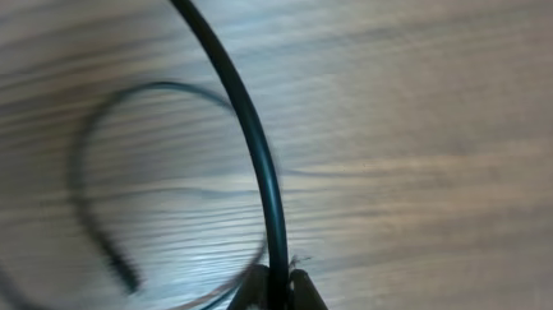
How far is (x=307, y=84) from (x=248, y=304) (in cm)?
21.0

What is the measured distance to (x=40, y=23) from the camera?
0.225 m

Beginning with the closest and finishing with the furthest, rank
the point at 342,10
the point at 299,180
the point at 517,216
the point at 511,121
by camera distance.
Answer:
the point at 342,10
the point at 299,180
the point at 511,121
the point at 517,216

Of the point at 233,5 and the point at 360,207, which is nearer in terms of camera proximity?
the point at 233,5

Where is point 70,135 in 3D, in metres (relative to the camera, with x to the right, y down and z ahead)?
(-0.120, -0.011, 0.244)

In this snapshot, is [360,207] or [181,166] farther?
[360,207]

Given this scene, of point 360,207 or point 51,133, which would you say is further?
point 360,207

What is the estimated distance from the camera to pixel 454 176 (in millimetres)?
314

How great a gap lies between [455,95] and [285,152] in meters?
0.132

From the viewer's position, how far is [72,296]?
0.268 meters

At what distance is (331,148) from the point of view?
28.5 centimetres

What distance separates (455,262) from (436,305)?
0.132 ft

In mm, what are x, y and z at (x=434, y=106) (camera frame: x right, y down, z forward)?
(114, -35, 295)

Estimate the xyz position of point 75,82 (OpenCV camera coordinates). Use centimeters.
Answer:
(-11.4, -4.2, 23.7)

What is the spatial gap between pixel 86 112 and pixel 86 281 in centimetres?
10.9

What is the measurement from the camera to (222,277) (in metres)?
0.290

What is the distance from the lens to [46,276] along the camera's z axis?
26.1 cm

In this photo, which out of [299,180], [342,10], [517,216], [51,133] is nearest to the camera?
[51,133]

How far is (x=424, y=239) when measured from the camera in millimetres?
323

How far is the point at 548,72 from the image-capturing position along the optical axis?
1.019ft

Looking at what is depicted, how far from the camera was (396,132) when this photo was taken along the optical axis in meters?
0.293

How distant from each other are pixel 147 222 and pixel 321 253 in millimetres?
124

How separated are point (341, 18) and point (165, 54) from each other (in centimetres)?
11.3
